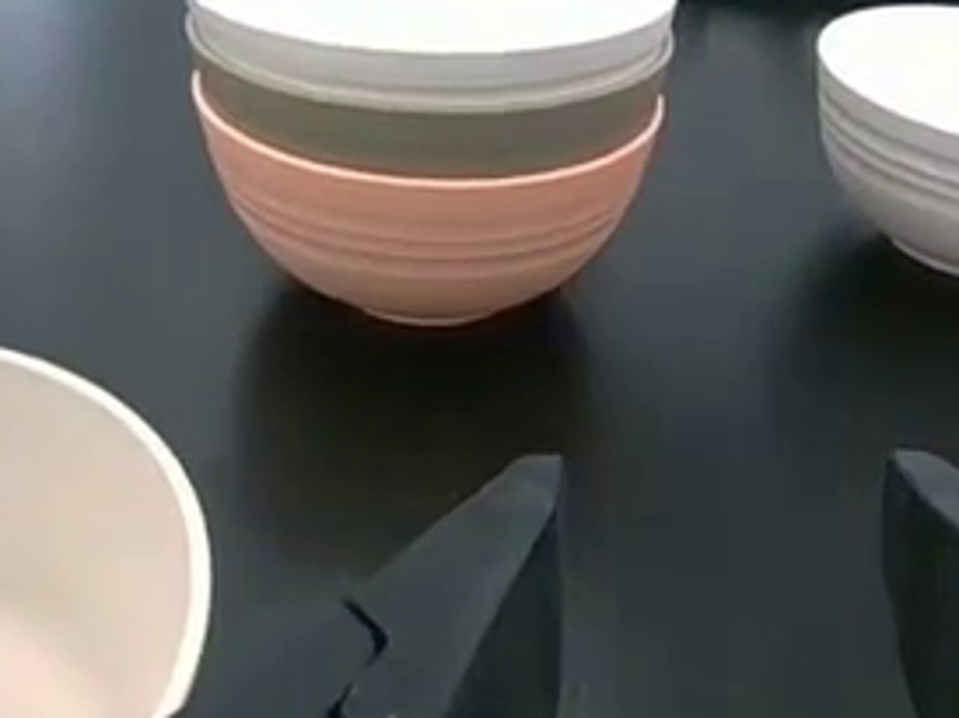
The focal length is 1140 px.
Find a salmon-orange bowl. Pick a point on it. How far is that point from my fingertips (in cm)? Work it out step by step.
Where the fingertips would meet: at (729, 514), depth ≈ 11.0 cm
Salmon-orange bowl: at (432, 250), depth ≈ 32.1 cm
Ahead = object depth - fingertip depth = 32.1 - 11.0 = 21.1 cm
Right of the fingertips ≈ -6.5 cm
Down from the fingertips ≈ -3.8 cm
Distance = sqrt(ahead^2 + right^2 + down^2) = sqrt(21.1^2 + (-6.5)^2 + (-3.8)^2) = 22.4 cm
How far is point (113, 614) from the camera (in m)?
0.240
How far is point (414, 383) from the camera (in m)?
0.367
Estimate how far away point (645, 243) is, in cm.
45.8
